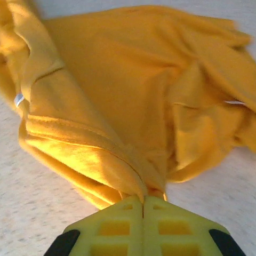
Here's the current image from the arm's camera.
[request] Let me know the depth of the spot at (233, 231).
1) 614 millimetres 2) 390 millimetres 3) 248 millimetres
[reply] 3
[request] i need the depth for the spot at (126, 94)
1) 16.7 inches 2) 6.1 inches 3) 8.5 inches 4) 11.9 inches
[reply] 4
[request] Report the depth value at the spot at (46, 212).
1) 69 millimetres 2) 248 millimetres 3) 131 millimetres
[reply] 2
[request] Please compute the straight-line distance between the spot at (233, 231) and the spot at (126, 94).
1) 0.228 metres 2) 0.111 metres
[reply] 1
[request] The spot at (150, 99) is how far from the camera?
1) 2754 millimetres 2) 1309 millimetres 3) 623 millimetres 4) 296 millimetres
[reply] 4
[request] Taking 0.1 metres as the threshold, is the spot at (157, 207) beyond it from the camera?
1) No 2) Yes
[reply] 1
